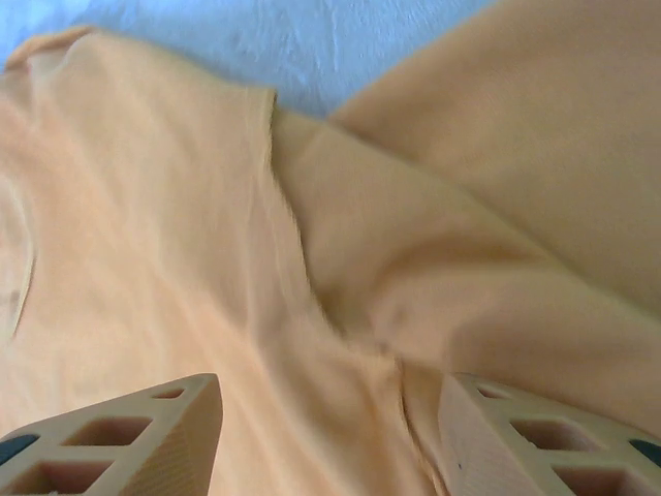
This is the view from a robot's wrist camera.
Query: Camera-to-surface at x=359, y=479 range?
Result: I'd estimate 117 mm.
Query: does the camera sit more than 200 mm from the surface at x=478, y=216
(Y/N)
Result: N
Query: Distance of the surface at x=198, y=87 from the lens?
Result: Around 129 mm.
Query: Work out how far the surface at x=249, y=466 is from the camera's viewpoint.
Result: Approximately 158 mm.
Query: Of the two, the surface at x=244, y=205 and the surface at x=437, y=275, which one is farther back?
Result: The surface at x=244, y=205 lies farther out.
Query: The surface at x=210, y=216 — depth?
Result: 136 mm or so.
